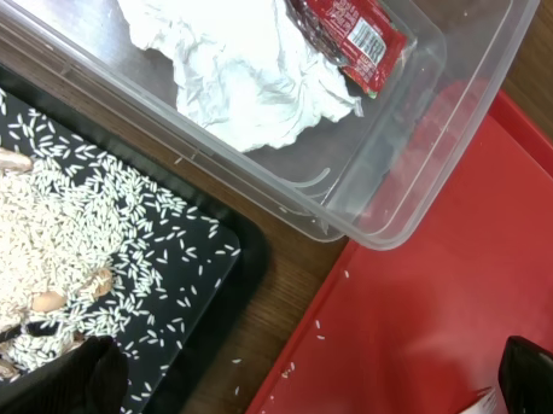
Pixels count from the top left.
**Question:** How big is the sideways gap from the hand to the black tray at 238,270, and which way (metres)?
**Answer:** 0.050 m to the left

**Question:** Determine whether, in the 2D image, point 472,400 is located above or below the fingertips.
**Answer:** below

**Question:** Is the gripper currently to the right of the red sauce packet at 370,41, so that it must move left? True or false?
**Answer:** false

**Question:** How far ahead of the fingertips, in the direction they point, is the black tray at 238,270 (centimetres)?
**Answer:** ~15.3 cm

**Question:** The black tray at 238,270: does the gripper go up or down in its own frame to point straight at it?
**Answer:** down

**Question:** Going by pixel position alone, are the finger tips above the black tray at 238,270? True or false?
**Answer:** false

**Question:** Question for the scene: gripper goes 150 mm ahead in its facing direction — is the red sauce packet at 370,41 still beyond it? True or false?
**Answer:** true

